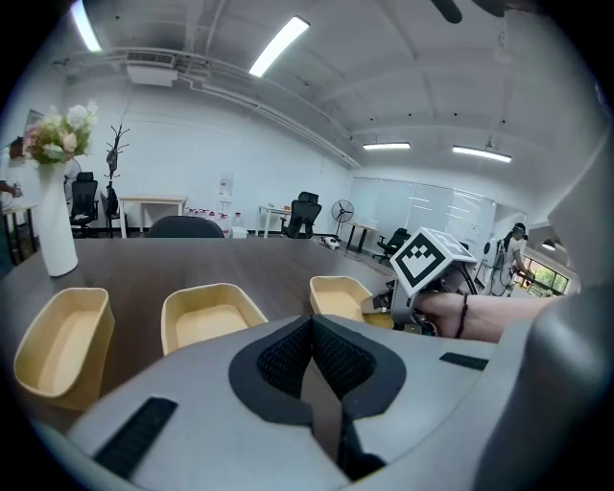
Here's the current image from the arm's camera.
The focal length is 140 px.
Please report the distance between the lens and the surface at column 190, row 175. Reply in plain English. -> It's roughly 2.09 meters from the lens.
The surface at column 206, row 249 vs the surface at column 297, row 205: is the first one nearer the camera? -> yes
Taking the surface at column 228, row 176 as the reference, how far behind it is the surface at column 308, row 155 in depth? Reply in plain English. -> Looks like 1.01 meters.
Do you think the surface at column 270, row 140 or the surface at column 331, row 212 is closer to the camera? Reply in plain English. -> Looks like the surface at column 270, row 140.
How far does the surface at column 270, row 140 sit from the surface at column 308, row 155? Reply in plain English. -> 1.14 meters or so.
